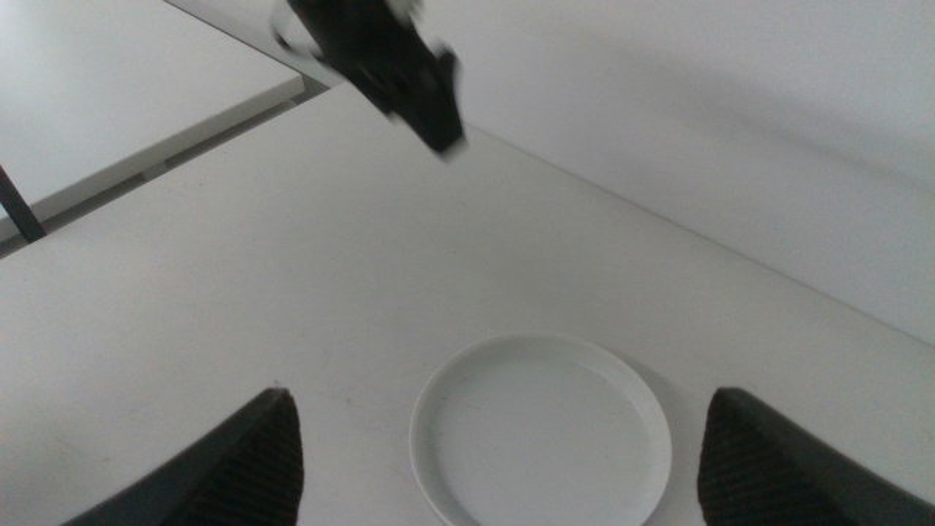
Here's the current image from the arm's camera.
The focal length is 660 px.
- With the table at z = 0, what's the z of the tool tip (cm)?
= 34.7
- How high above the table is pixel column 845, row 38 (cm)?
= 21.4
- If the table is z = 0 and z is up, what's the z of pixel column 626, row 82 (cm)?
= 11.1
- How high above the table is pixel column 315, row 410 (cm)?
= 0.0
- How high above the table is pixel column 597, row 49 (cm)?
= 13.3
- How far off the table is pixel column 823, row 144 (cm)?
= 12.8
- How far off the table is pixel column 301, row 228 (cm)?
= 0.0
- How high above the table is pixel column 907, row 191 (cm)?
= 11.8
